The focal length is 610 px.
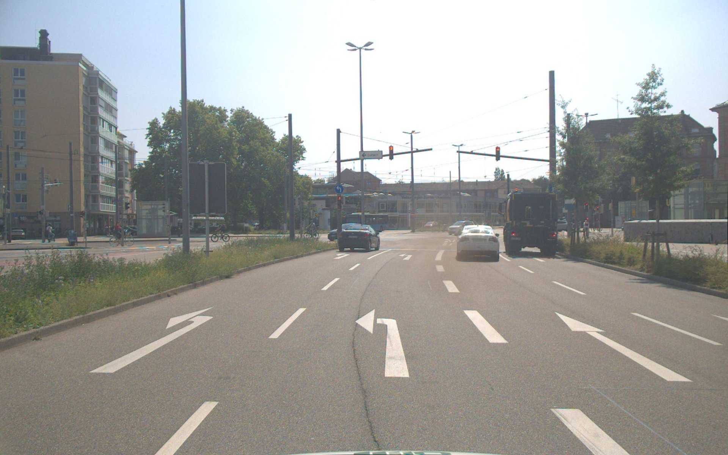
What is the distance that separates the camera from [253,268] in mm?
19617

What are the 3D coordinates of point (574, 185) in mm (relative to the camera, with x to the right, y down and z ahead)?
(10369, -1870, 31094)

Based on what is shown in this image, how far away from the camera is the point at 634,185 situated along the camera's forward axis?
20.1 metres

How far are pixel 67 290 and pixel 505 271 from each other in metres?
13.5

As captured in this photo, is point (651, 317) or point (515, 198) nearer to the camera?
point (651, 317)

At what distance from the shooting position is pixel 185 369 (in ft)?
21.0

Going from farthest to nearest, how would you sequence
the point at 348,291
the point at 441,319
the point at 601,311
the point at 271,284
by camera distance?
1. the point at 271,284
2. the point at 348,291
3. the point at 601,311
4. the point at 441,319

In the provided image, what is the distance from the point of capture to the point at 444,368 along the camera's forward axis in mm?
6579

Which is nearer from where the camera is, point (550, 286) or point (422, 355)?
point (422, 355)

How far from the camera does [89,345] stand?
24.7ft

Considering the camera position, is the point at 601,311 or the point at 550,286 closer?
the point at 601,311

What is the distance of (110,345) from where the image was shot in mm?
7667

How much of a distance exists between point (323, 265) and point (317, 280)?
5687 millimetres

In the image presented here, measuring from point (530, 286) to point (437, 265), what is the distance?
7243 mm

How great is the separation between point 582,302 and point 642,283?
16.5ft

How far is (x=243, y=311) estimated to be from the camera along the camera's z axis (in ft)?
34.4

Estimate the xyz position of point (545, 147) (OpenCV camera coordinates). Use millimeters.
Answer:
(11463, -4763, 39980)

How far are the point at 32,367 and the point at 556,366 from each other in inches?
221

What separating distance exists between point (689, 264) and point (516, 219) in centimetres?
1484

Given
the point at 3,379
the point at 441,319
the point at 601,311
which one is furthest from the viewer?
the point at 601,311

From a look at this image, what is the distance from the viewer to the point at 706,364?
22.7 ft

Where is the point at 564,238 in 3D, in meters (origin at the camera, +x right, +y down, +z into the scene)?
(11.15, 0.82, 35.14)

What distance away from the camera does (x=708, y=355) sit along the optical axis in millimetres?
7451
